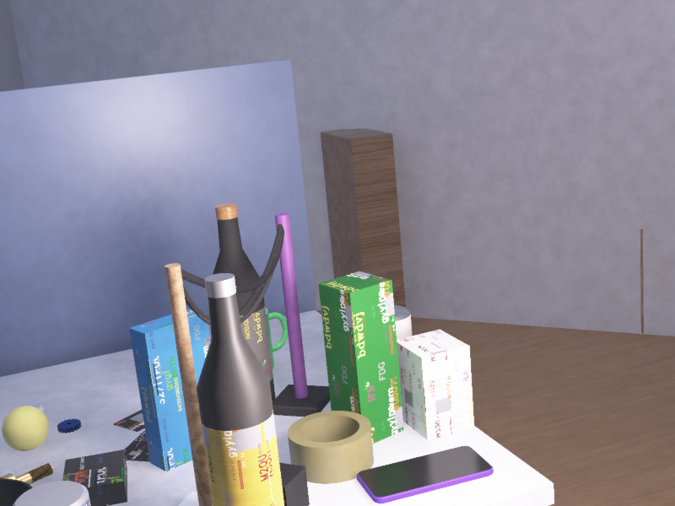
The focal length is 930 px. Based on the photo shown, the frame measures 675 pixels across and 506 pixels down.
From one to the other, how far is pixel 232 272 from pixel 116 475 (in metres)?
0.317

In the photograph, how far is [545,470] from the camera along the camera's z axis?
7.883ft

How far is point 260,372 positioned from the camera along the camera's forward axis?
0.959m

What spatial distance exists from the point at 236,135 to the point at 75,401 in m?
0.550

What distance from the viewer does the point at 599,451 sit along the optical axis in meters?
2.472

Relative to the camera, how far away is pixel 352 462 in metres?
1.128

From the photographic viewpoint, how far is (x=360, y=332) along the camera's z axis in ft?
3.863

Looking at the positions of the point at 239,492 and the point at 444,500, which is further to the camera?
the point at 444,500

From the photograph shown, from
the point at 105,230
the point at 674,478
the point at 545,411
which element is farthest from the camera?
the point at 545,411

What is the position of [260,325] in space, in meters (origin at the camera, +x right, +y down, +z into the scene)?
(-0.109, 0.103, 1.325)

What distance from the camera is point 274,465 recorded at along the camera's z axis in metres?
0.980

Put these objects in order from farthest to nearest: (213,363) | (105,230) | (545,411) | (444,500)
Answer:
(545,411)
(105,230)
(444,500)
(213,363)

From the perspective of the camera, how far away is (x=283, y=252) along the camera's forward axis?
4.239ft

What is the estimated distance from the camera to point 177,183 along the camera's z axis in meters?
1.664

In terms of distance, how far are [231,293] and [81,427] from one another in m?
0.536

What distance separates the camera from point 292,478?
3.436ft

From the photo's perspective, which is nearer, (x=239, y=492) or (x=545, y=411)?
(x=239, y=492)

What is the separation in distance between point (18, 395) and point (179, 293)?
62.6 centimetres

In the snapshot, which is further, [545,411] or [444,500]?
[545,411]

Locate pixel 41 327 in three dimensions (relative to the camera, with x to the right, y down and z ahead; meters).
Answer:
(-0.514, 0.130, 1.625)

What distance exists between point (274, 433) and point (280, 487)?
0.062 metres

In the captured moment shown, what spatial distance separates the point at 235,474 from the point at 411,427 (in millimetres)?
359

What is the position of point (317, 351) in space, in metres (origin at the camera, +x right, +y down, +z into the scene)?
(-0.033, 0.165, 1.569)
